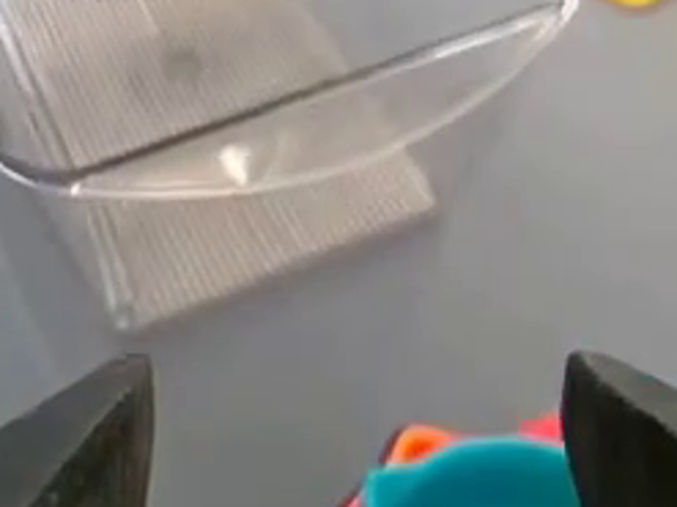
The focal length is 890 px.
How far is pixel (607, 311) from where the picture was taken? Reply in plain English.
From the look of it, pixel (607, 311) is 30 cm from the camera.
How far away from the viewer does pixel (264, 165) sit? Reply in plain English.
The depth of pixel (264, 165) is 32 cm.
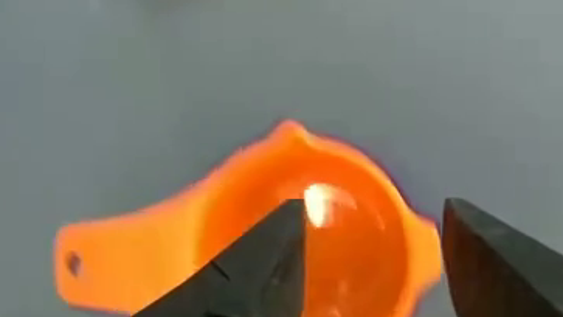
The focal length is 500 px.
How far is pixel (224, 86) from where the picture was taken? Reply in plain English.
From the look of it, pixel (224, 86) is 26 cm from the camera.
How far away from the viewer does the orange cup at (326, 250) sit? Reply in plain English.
The depth of the orange cup at (326, 250) is 18 cm.
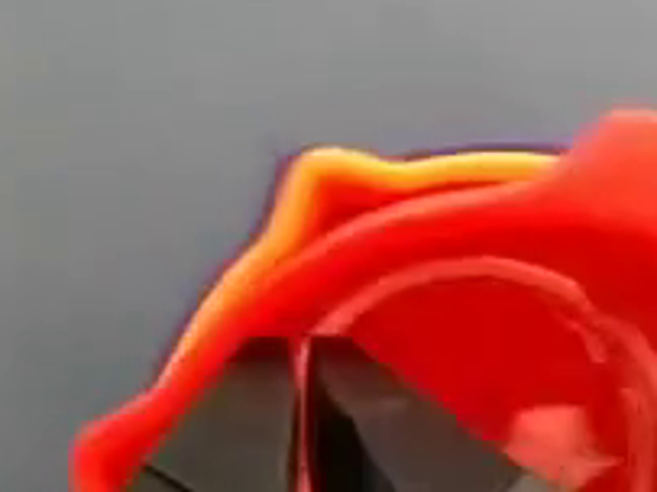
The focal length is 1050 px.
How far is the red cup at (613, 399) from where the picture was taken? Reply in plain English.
From the look of it, the red cup at (613, 399) is 13 cm from the camera.
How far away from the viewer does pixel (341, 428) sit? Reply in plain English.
The depth of pixel (341, 428) is 9 cm.
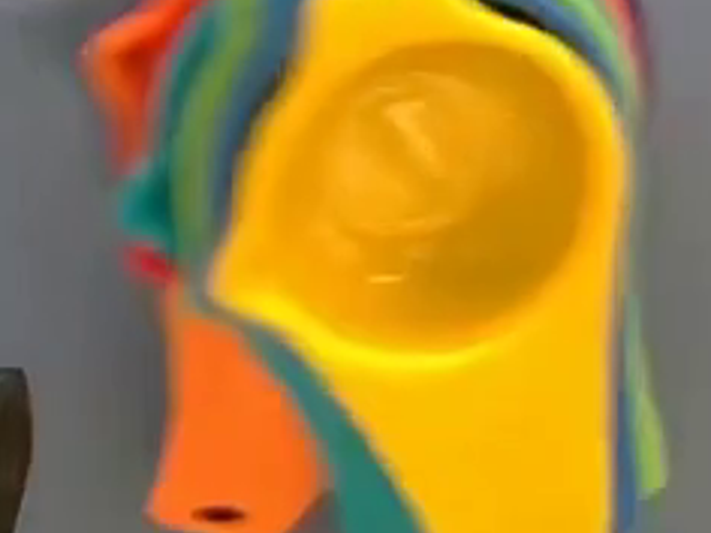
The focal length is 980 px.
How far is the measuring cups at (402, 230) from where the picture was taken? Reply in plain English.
From the look of it, the measuring cups at (402, 230) are 14 cm from the camera.
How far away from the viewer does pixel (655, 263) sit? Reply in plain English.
The depth of pixel (655, 263) is 22 cm.
